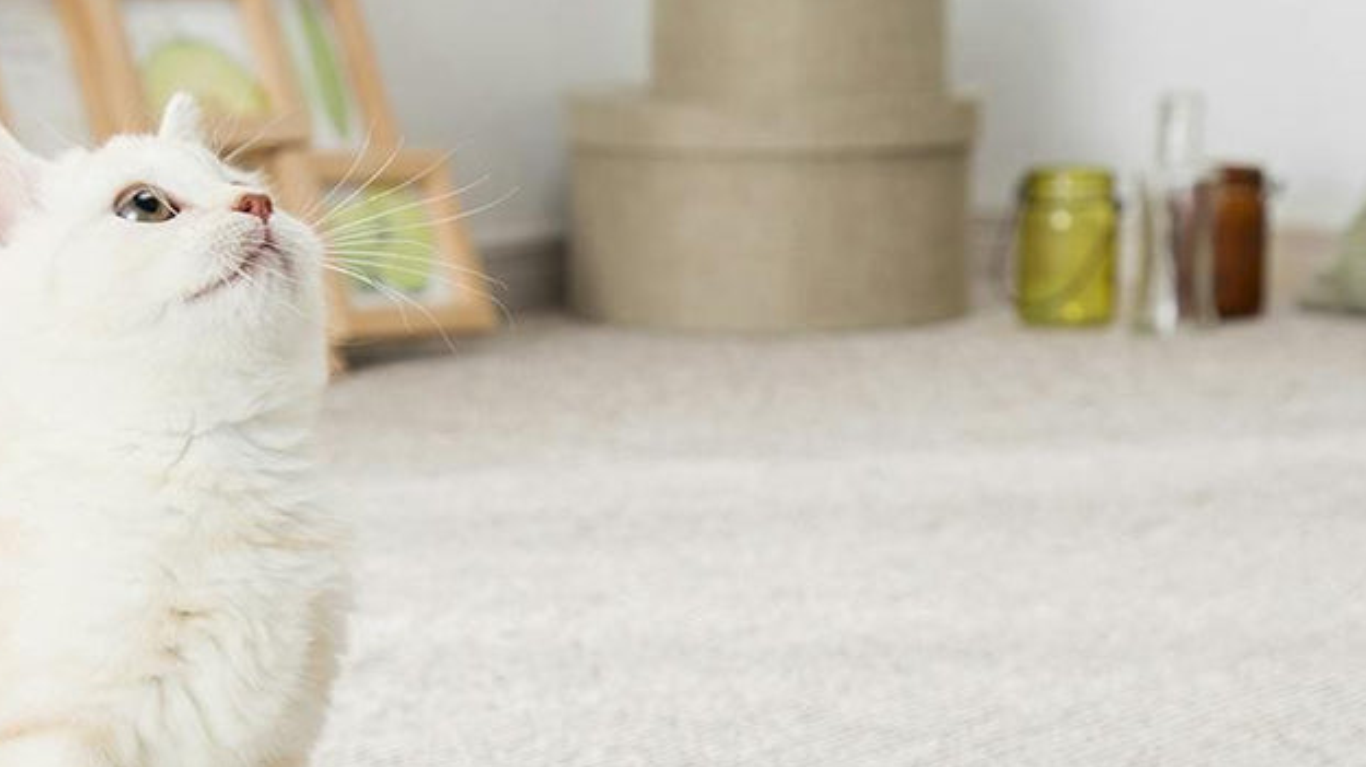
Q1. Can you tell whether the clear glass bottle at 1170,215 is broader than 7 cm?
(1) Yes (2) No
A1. (2) No

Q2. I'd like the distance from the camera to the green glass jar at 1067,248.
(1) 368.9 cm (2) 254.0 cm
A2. (1) 368.9 cm

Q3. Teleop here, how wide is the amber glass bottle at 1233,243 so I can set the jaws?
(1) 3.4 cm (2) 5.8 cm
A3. (2) 5.8 cm

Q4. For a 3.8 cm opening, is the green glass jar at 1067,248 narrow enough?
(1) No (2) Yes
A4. (1) No

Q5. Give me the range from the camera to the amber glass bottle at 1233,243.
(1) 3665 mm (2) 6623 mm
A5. (1) 3665 mm

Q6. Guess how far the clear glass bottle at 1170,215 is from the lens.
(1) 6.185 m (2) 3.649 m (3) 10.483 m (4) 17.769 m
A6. (2) 3.649 m

